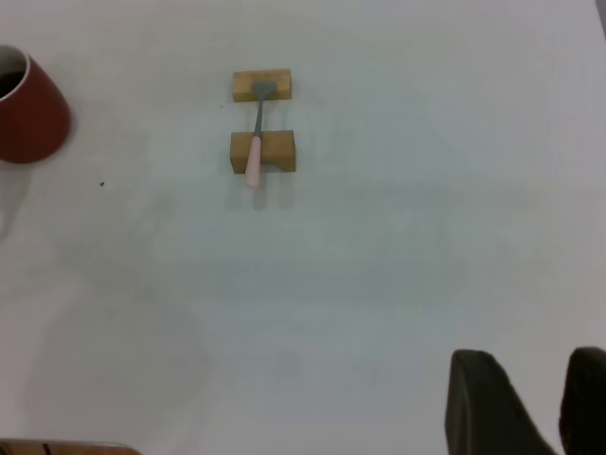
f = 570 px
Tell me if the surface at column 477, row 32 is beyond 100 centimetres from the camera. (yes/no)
No.

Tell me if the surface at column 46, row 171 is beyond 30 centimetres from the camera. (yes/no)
Yes.

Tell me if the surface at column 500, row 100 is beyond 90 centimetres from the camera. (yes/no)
No.

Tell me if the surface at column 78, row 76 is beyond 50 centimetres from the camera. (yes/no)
Yes.

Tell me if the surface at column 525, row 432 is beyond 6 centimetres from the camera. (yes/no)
Yes.

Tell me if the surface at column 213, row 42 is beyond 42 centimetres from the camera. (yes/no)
Yes.

